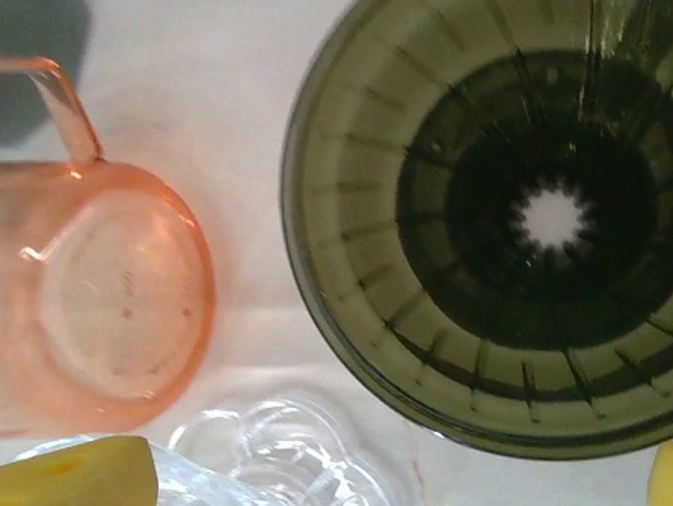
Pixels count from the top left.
If an object at the centre and the orange dripper located at [97, 293] were listed from left to right, would the orange dripper located at [97, 293] be listed before or after the centre object? -> before
If the dark green dripper located at [571, 172] and the orange dripper located at [97, 293] are sorted by x with reverse=False, which ends up last, the orange dripper located at [97, 293] or the dark green dripper located at [571, 172]? -> the dark green dripper
After applying np.flipud to the image, which would appear lower, the orange dripper located at [97, 293] or the dark green dripper located at [571, 172]? -> the dark green dripper
Of the gripper's right or left sides in the wrist camera view, which one lacks the dark green dripper located at [571, 172]? -> left
